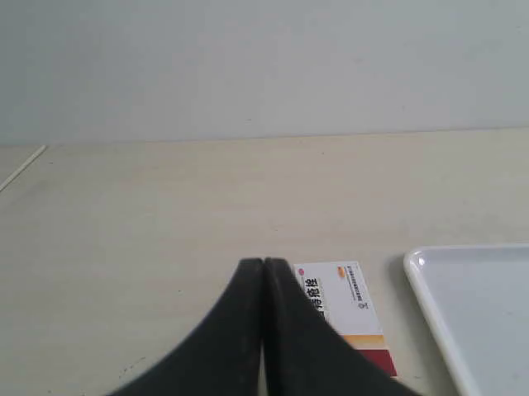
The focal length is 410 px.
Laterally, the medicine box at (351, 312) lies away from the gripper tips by 0.066 m right.
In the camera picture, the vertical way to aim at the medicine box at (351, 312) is down.
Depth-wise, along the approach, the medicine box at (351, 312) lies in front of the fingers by 0.156 m.
